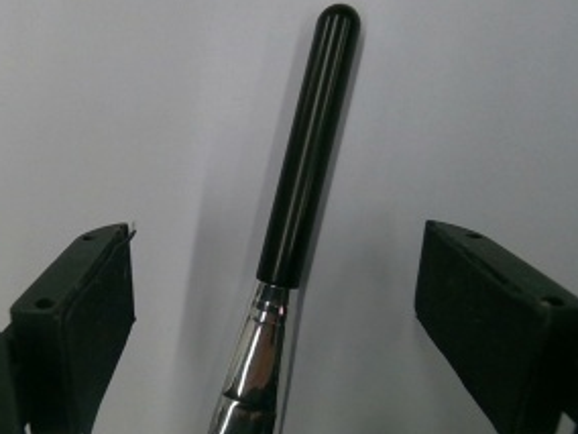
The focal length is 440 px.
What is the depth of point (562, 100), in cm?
10.4
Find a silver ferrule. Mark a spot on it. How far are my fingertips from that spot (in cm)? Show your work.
Where the fingertips would meet: at (268, 255), depth ≈ 11.4 cm
Silver ferrule: at (249, 410), depth ≈ 11.8 cm
Ahead = object depth - fingertip depth = 11.8 - 11.4 = 0.4 cm
Right of the fingertips ≈ -0.5 cm
Down from the fingertips ≈ 4.2 cm
Straight-line distance = √(ahead² + right² + down²) = √(0.4² + (-0.5)² + 4.2²) = 4.2 cm
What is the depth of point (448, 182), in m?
0.112
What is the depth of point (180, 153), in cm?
13.4
